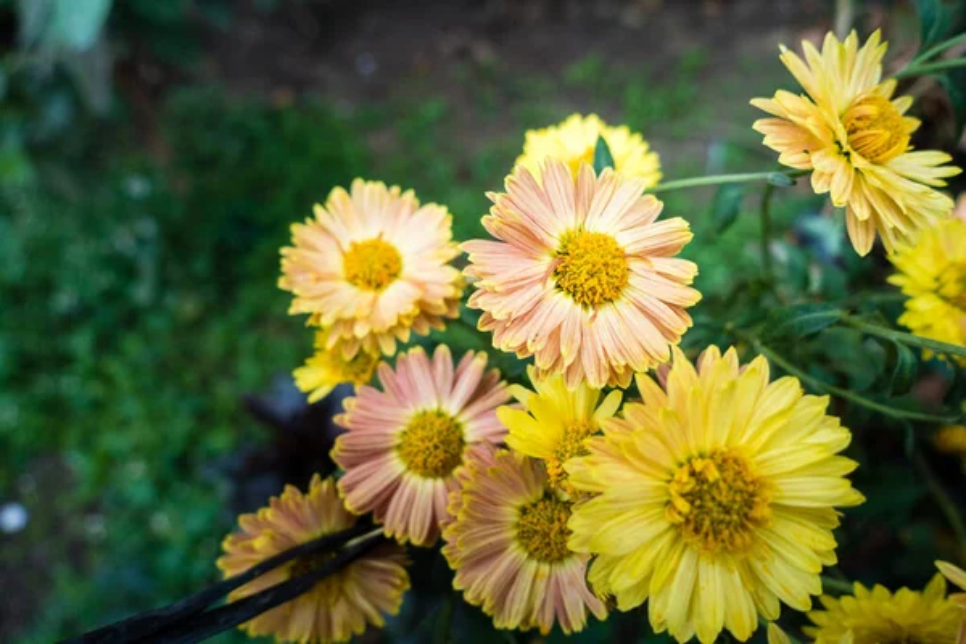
Operator: For my lab report, what is the width of the green stem seen at (846, 392)? Tell me briefly.
Robot: Roughly 0.2 centimeters.
Operator: Width across the flower center disc seen at (718, 503), please. Tell me briefly.
Robot: Best guess: 2.0 centimeters.
Operator: How far is the green leaf seen at (800, 319) from me, looking through this camera? Answer in a sentence.
Robot: The camera is 23.8 centimeters from the green leaf seen at (800, 319).
Operator: To pick up the chrysanthemum flower seen at (582, 274), how wide is it across? Tell me briefly.
Robot: Close to 5.2 centimeters.
Operator: Which sits in front relative to the camera, the flower center disc seen at (718, 503) or the green stem seen at (846, 392)? Tell me briefly.
Robot: Closer: the flower center disc
Operator: How long is the yellow flower on right edge seen at (857, 142) in reality? Tell me briefly.
Robot: Roughly 5.2 centimeters.
